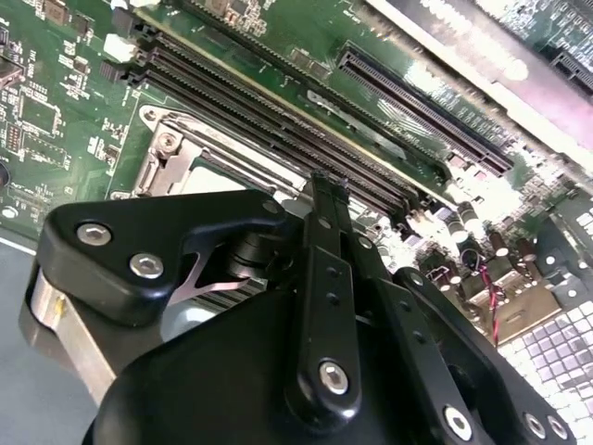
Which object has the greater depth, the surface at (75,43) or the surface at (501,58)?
surface at (75,43)

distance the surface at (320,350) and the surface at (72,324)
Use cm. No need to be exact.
5

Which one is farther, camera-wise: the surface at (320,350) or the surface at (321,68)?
surface at (321,68)

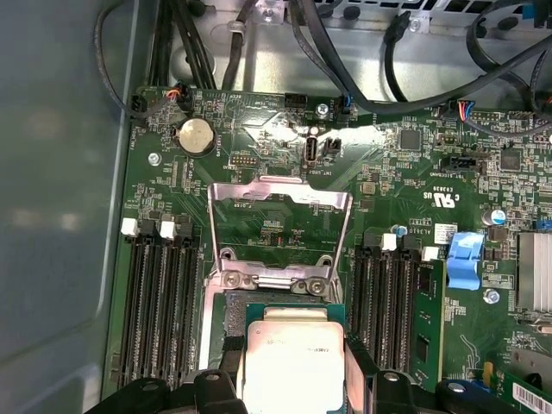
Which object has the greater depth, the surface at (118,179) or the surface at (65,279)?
surface at (118,179)

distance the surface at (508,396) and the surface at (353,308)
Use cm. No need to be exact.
8

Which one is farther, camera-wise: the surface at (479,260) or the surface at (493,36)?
surface at (493,36)

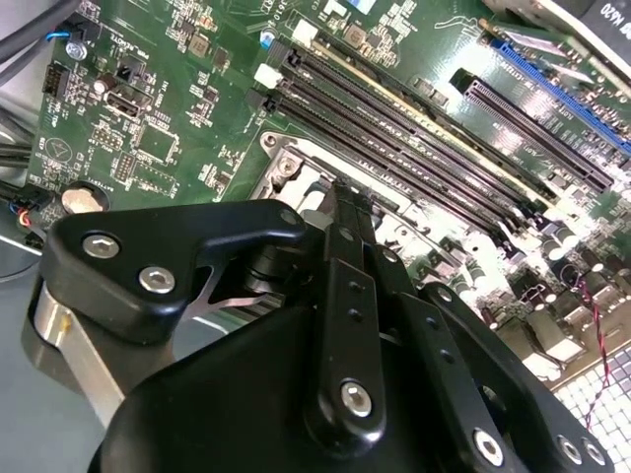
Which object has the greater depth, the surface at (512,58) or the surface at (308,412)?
surface at (512,58)

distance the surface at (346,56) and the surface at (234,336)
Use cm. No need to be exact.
13

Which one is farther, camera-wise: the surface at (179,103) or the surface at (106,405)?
surface at (179,103)

